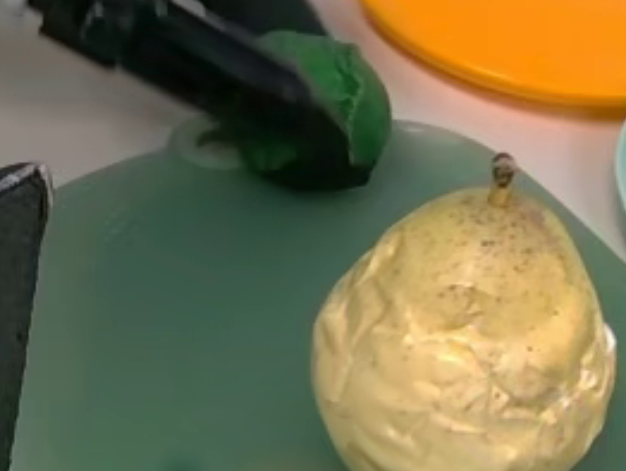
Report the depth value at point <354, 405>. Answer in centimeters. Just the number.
22.7
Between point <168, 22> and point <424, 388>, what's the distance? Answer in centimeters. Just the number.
13.5
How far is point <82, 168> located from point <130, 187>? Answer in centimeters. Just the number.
2.1
